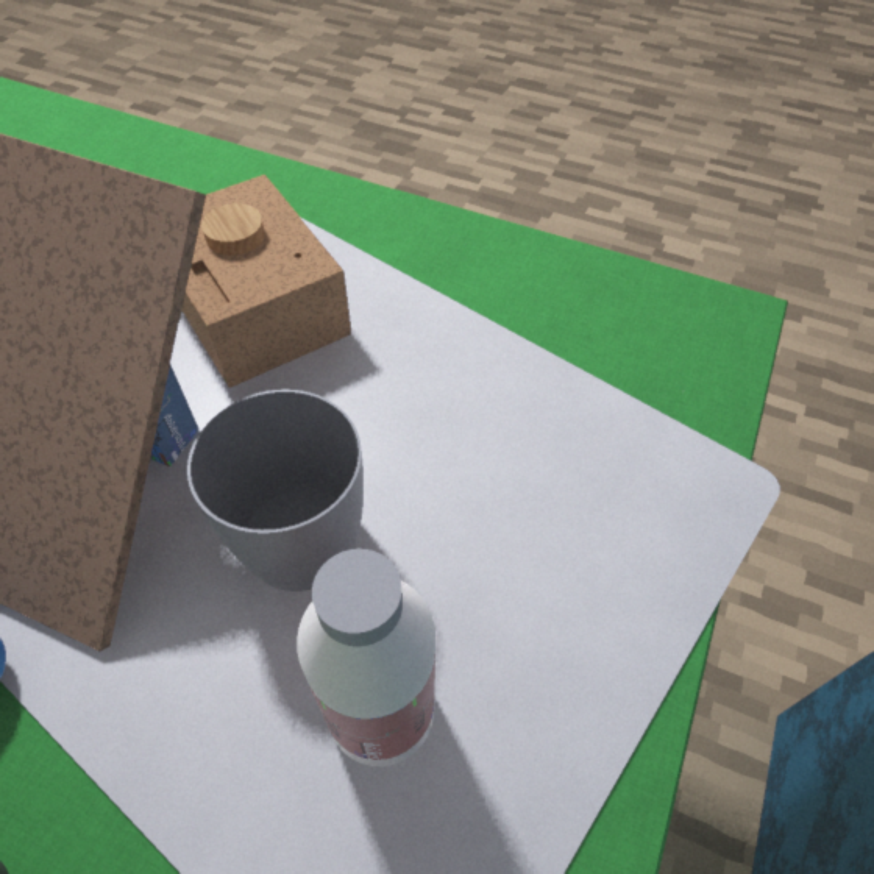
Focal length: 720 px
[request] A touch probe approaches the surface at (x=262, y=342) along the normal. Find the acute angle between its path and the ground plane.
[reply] approx. 0 deg
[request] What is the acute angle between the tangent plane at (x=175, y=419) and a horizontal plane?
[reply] approx. 90 deg
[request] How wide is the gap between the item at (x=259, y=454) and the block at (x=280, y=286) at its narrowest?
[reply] approx. 8.7 centimeters
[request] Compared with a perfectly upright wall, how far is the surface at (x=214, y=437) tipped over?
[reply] approx. 1 deg
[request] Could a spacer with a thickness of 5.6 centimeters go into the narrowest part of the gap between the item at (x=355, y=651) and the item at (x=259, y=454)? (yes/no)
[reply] no
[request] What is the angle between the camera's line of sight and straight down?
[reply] approx. 36 deg
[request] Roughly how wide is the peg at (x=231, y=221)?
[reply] approx. 3.9 centimeters
